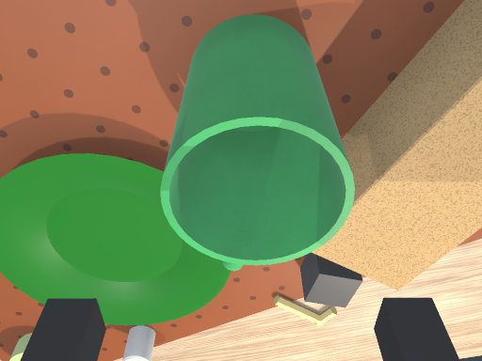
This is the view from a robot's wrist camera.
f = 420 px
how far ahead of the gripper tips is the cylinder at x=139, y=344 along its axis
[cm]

14.0 centimeters

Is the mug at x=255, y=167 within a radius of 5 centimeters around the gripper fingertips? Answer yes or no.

no

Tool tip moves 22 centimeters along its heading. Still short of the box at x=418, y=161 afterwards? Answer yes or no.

no

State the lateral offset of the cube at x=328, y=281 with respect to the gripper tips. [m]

right: 0.059 meters

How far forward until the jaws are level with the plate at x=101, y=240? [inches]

6.0 inches

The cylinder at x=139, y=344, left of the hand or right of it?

left

